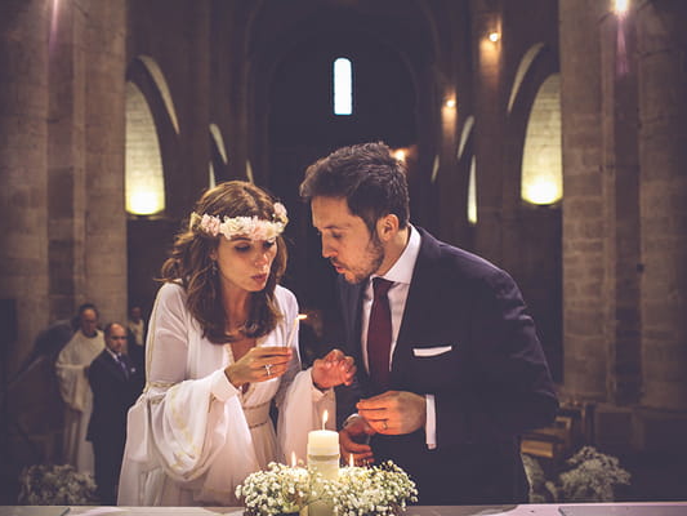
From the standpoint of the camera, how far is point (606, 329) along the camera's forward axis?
7944mm

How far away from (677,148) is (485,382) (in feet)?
19.1

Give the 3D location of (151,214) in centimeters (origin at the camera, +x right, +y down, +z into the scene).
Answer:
(-396, -89, 1415)

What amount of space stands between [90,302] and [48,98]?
2364 millimetres

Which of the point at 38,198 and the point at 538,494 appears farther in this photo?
the point at 38,198

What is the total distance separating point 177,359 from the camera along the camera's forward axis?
2432mm

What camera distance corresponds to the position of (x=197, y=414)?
226cm

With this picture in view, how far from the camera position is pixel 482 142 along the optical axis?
14.1 metres

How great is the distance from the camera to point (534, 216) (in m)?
13.3

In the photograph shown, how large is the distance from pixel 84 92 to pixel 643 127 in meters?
6.16

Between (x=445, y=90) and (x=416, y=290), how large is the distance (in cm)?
1938

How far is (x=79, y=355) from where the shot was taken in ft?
22.6

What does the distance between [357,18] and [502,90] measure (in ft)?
49.4

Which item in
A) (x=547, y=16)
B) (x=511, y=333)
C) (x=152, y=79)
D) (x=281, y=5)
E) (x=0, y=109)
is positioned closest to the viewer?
(x=511, y=333)

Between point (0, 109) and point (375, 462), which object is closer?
point (375, 462)

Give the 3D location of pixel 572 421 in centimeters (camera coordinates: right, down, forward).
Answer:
(230, 164, 695)

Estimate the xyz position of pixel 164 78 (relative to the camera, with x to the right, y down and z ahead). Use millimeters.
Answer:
(-3501, -3513, 13407)

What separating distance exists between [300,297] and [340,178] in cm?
2510

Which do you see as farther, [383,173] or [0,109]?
[0,109]

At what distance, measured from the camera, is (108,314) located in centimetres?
856

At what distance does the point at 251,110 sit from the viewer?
977 inches

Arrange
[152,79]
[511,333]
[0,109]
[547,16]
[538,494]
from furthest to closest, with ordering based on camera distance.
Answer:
1. [152,79]
2. [547,16]
3. [0,109]
4. [538,494]
5. [511,333]

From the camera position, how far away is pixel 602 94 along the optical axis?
26.5 feet
